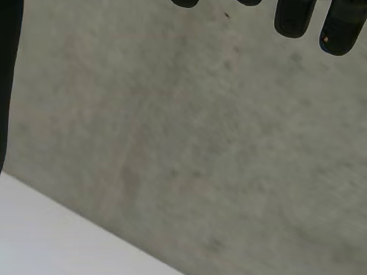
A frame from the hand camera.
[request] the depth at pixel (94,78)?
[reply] 70.0 cm from the camera.
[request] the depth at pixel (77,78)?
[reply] 70.9 cm from the camera.
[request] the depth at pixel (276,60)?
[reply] 61.1 cm from the camera.
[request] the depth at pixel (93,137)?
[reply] 70.9 cm from the camera.
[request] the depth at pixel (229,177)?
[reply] 64.5 cm from the camera.
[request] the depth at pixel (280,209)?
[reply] 62.5 cm from the camera.
